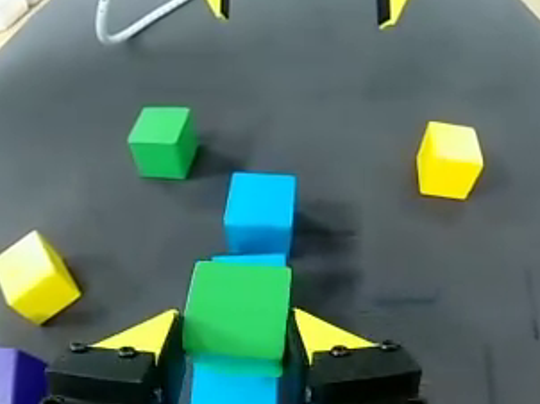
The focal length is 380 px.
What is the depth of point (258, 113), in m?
0.25
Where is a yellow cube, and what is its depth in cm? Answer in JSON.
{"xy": [34, 281], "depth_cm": 14.9}
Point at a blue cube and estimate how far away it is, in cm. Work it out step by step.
Position in the image: (261, 199)
Edge pixels: (226, 211), (292, 217)
Size in pixels = √((292 - 226)² + (217 - 211)²) = 66 px
Real size ≈ 2.9 cm
Depth = focal length · real size / size in pixels = 380 · 2.9 / 66 = 16.7 cm
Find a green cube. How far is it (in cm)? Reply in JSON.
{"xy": [161, 138], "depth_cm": 20.2}
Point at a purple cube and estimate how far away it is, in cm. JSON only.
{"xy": [4, 378], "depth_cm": 11.7}
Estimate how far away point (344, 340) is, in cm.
8.8
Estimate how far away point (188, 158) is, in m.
0.22
